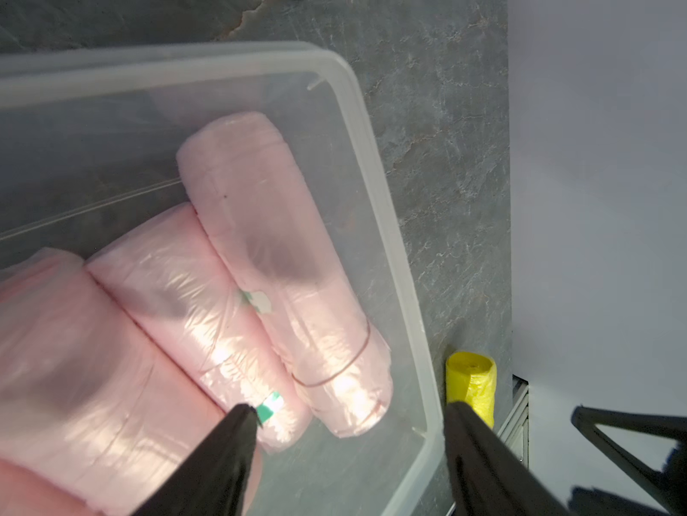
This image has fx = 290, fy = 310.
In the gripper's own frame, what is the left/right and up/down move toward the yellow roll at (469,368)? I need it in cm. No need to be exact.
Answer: Right 14cm; down 16cm.
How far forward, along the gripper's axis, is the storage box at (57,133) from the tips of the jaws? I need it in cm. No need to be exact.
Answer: 6cm.
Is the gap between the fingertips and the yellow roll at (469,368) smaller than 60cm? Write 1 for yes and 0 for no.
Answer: 1
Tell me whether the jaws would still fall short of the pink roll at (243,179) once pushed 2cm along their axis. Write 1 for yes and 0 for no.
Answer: 1
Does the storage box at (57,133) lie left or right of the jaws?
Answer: Left.
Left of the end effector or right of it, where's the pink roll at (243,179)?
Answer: Left.
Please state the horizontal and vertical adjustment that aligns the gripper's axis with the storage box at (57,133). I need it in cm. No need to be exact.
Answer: Left 12cm; up 8cm.
